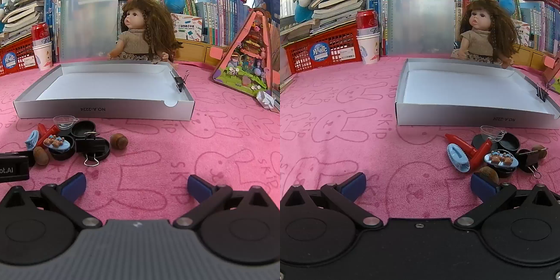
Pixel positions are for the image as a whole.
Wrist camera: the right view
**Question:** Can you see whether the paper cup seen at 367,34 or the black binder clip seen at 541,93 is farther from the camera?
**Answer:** The paper cup lies farther out.

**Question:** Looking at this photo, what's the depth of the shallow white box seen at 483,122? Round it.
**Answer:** Somewhere near 21 centimetres.

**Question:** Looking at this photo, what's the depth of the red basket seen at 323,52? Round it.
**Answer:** About 46 centimetres from the camera.

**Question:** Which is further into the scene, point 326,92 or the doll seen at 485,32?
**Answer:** Looks like the doll seen at 485,32.

